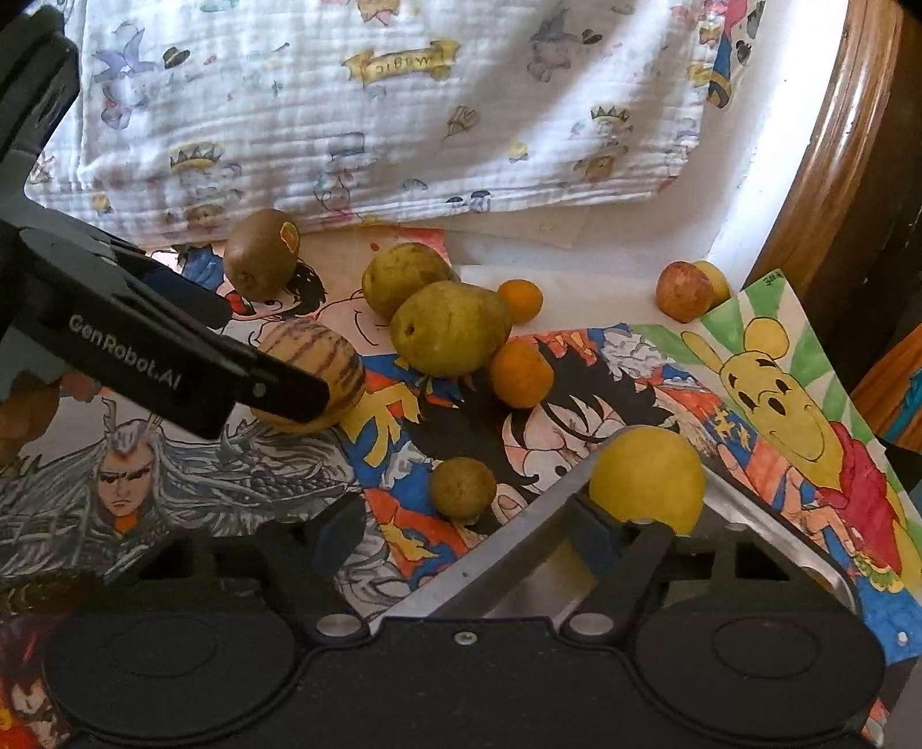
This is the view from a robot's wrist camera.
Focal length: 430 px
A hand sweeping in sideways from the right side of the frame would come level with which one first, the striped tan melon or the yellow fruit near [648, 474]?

the yellow fruit

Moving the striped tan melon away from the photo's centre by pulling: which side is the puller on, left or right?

left

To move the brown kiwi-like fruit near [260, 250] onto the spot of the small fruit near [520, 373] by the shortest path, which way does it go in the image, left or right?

right

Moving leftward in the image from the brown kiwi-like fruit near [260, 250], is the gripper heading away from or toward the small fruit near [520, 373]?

away from

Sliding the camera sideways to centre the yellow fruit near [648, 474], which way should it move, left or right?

right

